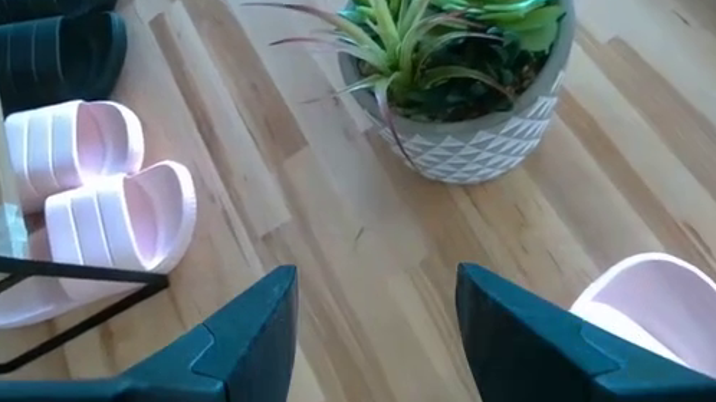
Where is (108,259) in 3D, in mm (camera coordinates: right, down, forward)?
(-212, 49, 384)

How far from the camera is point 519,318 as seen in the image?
0.255 ft

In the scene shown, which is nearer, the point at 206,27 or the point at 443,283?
the point at 443,283

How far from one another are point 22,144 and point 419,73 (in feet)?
1.309

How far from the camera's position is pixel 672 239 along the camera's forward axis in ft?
1.064

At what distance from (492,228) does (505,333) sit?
286 millimetres

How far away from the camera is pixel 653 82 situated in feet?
1.139

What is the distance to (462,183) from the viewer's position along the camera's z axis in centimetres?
35.4

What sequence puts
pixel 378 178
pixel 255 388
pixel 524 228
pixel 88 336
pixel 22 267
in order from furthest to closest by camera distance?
1. pixel 88 336
2. pixel 378 178
3. pixel 524 228
4. pixel 22 267
5. pixel 255 388

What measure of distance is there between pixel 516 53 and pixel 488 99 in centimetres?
2.6

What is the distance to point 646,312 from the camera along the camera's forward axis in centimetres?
30.2

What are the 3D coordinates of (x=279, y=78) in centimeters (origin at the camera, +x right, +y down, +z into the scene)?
(-7.4, -11.6, 43.5)

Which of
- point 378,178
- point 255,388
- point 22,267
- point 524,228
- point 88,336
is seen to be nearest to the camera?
point 255,388

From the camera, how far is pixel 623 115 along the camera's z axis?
1.142 ft

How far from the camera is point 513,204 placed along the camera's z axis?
1.169ft

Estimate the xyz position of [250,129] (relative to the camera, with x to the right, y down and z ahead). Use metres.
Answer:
(-0.100, -0.067, 0.432)

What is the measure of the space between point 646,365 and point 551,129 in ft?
1.063

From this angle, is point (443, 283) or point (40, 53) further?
point (40, 53)

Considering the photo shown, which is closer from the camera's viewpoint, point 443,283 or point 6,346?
point 443,283

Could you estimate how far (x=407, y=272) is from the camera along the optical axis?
36.7 centimetres

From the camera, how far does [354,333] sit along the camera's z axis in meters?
0.368

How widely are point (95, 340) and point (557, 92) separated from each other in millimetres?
442

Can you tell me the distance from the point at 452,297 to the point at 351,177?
0.418 ft
